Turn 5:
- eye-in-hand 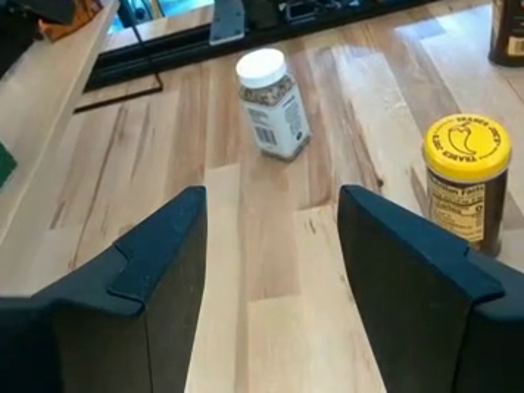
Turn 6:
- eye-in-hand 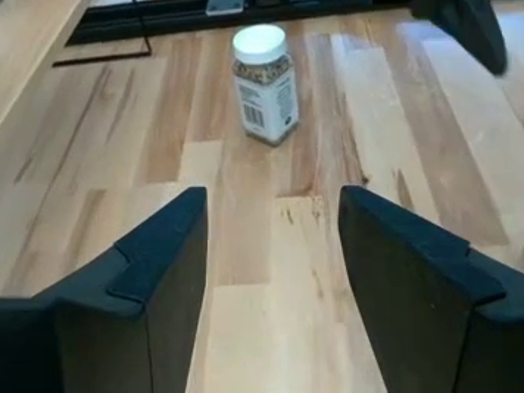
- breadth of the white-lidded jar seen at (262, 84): 5 centimetres
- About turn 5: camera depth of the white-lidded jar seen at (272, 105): 43 centimetres
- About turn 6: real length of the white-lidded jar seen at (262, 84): 11 centimetres
